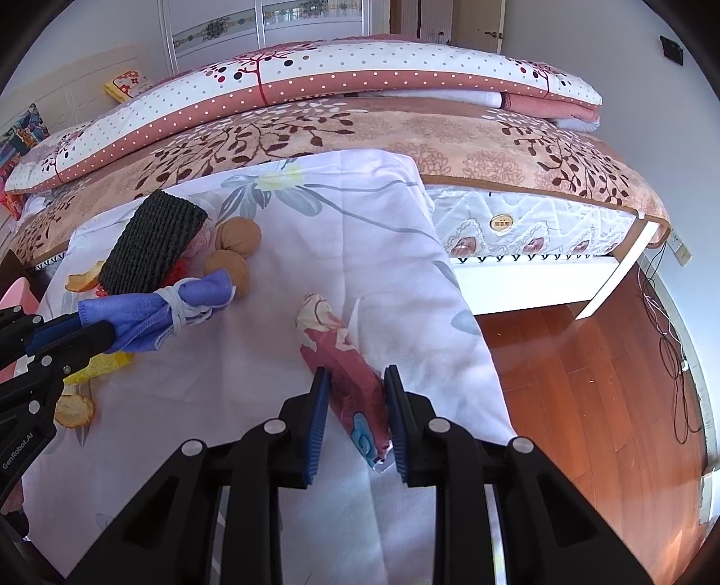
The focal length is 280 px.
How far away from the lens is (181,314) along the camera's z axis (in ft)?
0.424

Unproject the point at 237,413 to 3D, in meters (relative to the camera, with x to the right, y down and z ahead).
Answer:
(-0.067, 0.060, 0.135)

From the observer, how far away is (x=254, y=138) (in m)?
0.323

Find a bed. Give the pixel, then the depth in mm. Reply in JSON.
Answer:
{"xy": [405, 126], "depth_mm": 337}

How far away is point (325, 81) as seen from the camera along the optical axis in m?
0.375

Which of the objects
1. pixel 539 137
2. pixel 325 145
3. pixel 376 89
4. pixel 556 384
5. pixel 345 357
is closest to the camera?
pixel 345 357

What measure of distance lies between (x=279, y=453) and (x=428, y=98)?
23.56 inches

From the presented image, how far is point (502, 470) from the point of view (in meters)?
0.063

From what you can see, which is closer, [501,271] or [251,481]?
[251,481]

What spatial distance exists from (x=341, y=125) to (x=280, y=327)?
322 mm

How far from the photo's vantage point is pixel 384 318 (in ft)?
0.525

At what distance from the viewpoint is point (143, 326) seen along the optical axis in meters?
0.114

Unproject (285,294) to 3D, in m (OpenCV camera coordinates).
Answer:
(-0.048, -0.007, 0.180)

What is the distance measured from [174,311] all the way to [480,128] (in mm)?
469

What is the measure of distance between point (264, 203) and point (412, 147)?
7.98 inches

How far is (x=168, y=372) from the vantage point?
5.86 inches

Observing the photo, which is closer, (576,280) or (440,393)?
(440,393)

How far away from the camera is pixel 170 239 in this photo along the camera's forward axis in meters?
0.163

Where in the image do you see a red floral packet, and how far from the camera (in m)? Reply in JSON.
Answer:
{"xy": [346, 360], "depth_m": 0.115}
